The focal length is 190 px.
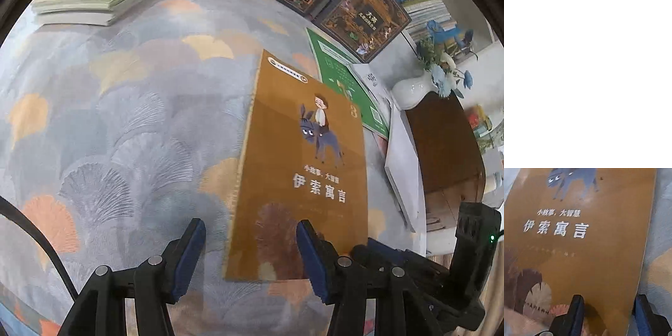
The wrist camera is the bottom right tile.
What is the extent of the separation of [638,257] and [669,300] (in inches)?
1.31

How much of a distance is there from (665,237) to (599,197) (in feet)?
0.19

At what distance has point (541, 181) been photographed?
0.18m

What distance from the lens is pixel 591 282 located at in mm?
124

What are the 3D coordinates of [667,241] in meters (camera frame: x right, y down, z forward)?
(0.050, -0.007, 0.111)

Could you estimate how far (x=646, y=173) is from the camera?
0.422 ft

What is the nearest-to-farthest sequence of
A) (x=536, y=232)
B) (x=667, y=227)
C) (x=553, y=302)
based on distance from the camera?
1. (x=667, y=227)
2. (x=553, y=302)
3. (x=536, y=232)

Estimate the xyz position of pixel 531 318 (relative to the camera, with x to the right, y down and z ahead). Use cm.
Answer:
(-4.6, 5.3, 13.8)

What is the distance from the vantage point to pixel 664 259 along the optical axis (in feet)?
0.36

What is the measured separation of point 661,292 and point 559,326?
0.06m

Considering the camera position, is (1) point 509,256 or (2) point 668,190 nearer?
(2) point 668,190

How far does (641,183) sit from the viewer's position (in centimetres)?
12.8

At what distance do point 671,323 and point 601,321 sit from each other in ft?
0.15

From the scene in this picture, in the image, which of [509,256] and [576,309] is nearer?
[576,309]

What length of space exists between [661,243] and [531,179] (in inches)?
5.97

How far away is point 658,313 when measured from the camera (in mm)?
101

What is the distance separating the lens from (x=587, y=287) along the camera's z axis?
0.406 feet

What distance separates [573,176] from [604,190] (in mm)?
38

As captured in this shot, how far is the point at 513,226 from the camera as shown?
0.576 ft

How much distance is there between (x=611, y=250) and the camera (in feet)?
0.40

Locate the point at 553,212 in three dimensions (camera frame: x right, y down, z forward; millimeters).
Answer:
(-30, -34, 155)

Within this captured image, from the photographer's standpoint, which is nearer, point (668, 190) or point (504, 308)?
point (668, 190)

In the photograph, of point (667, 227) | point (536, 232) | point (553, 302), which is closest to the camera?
point (667, 227)
